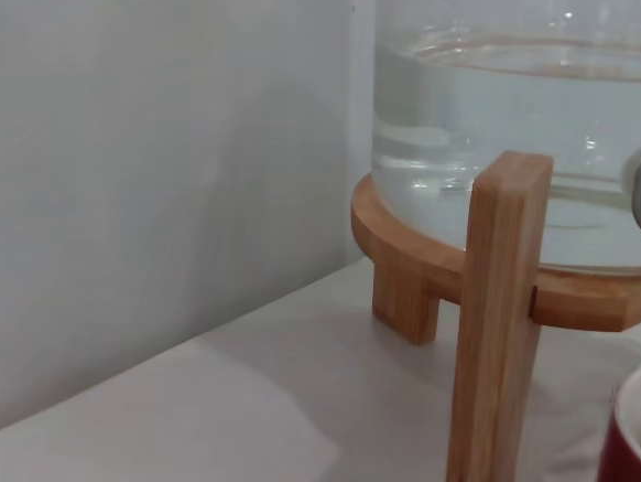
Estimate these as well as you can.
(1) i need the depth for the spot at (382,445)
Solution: 0.286m
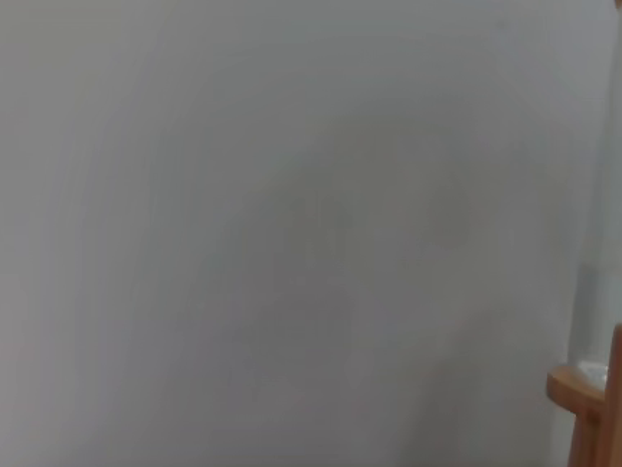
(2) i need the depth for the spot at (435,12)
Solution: 0.548m
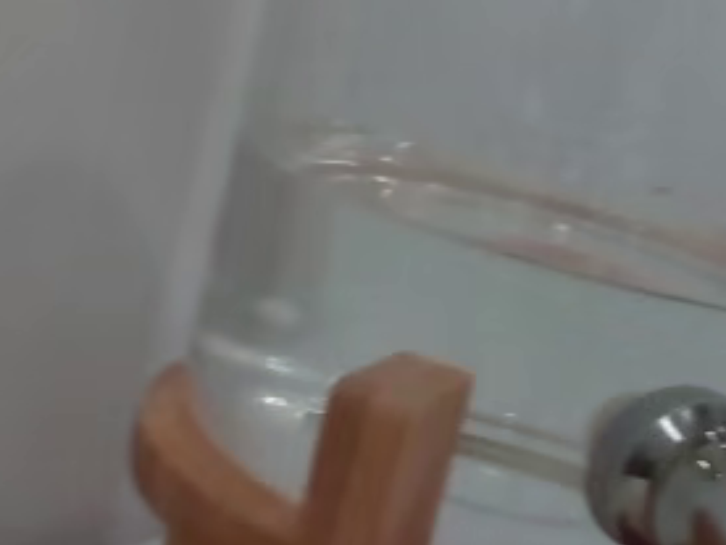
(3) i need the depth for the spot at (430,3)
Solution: 0.315m
